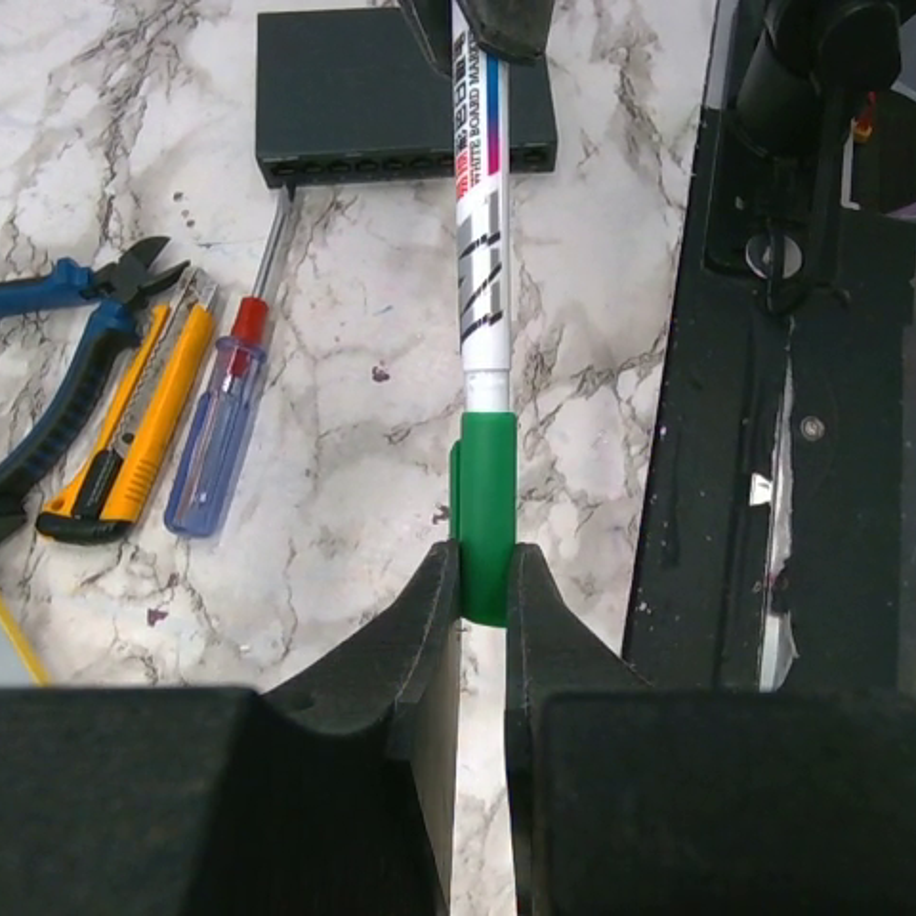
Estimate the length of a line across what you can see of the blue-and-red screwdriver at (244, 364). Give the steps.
Physical size ≈ 2.2 cm
Edge pixels: (217, 356), (262, 370)
Size in pixels = √((262 - 217)² + (370 - 356)²) = 47 px
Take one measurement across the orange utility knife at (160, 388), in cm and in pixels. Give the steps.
Physical size ≈ 13.5 cm
Edge pixels: (74, 542), (214, 294)
Size in pixels = √((214 - 74)² + (542 - 294)²) = 285 px
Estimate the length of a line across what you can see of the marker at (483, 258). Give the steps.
Physical size ≈ 10.5 cm
Edge pixels: (483, 52), (483, 623)
Size in pixels = 623 - 52 = 571 px
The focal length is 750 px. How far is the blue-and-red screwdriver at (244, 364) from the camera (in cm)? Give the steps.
Depth = focal length × physical size / size in pixels = 750 × 2.2 / 47 = 35.1 cm
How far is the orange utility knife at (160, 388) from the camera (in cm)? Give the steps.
Depth = focal length × physical size / size in pixels = 750 × 13.5 / 285 = 35.5 cm
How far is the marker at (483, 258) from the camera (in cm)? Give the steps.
Depth = focal length × physical size / size in pixels = 750 × 10.5 / 571 = 13.8 cm
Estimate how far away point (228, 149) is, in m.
0.413
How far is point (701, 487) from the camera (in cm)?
36.4
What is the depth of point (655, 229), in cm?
40.8
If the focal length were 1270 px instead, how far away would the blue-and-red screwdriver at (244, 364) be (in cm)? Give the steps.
Depth = focal length × physical size / size in pixels = 1270 × 2.2 / 47 = 59.4 cm
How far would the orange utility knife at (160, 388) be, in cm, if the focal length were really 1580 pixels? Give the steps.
Depth = focal length × physical size / size in pixels = 1580 × 13.5 / 285 = 74.8 cm
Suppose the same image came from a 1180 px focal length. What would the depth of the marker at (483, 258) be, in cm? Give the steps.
Depth = focal length × physical size / size in pixels = 1180 × 10.5 / 571 = 21.7 cm
